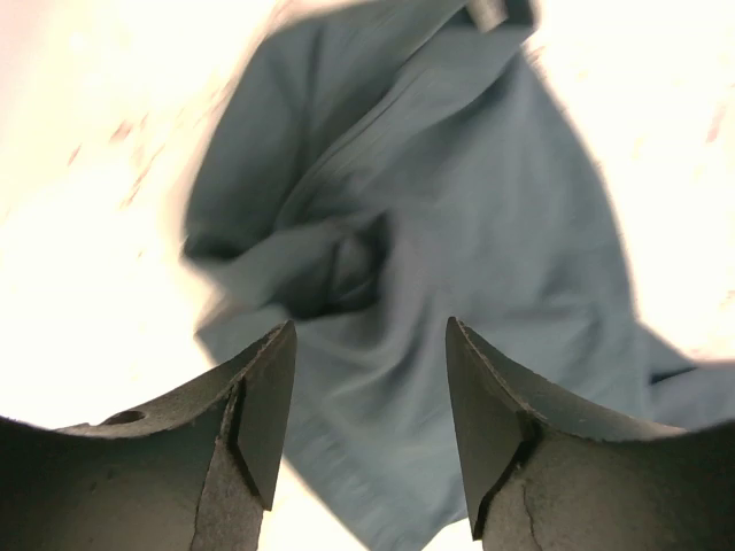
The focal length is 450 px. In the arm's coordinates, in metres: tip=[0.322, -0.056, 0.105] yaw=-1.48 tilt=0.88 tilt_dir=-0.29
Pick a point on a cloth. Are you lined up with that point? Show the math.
Cloth: at (396, 183)
Where the gripper would land, going straight down: (297, 299)
Offset right in the picture ≈ 0.057 m
Offset up in the picture ≈ 0.062 m
Picture right, in the arm's axes = (cos(yaw), sin(yaw)) = (cos(-1.48), sin(-1.48)) = (0.091, -0.996)
Picture up, in the arm's axes = (-sin(yaw), cos(yaw)) = (0.996, 0.091)
Move = offset right · picture right + offset up · picture up = 0.057 · (0.091, -0.996) + 0.062 · (0.996, 0.091) = (0.067, -0.051) m
Target = tip + move = (0.322, -0.056) + (0.067, -0.051) = (0.389, -0.107) m
Distance to move = √(0.067² + (-0.051)²) = 0.084 m
Lined up (within 0.02 m)? 0.084 ≥ 0.02, so no
